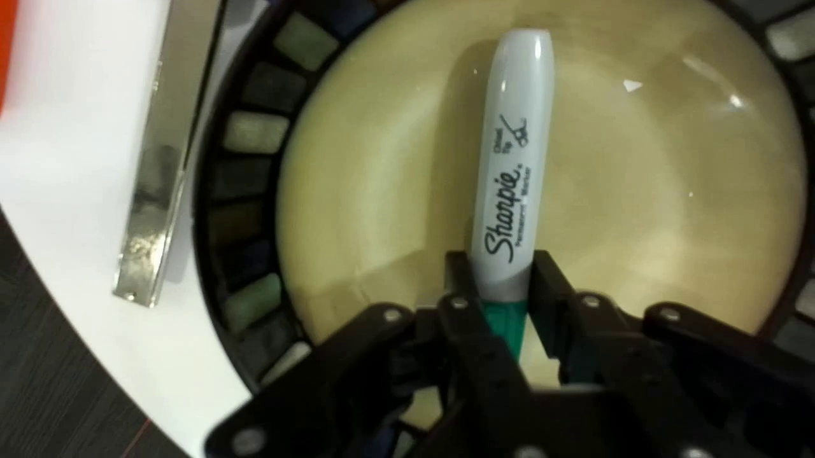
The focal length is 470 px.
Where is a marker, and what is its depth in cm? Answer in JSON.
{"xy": [512, 166], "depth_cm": 14.1}
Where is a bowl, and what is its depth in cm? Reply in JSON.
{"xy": [604, 190], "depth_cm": 16.4}
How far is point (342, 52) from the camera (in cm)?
12.9
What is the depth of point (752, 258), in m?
0.160
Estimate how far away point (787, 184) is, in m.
0.148
